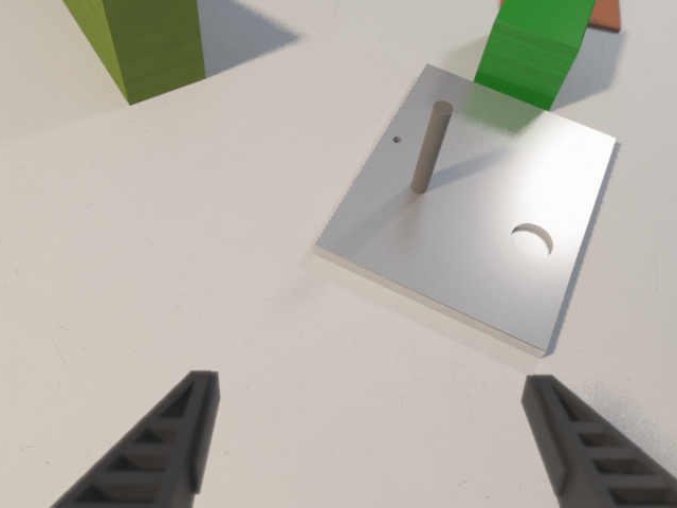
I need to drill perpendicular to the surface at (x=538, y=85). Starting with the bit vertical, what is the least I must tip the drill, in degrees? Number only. 90
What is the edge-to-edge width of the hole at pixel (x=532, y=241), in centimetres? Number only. 2.5
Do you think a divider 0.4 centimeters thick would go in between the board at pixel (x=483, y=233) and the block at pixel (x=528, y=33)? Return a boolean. true
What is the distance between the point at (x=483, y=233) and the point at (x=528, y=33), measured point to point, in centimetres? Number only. 13.3
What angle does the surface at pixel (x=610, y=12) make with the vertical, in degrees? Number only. 90
